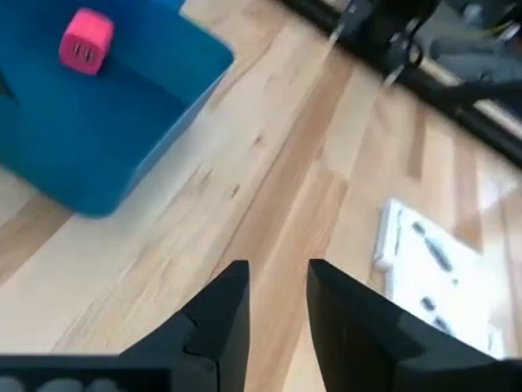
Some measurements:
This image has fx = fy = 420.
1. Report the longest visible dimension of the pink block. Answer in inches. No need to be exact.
Looks like 2 inches.
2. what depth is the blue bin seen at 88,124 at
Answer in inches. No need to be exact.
Approximately 13 inches.
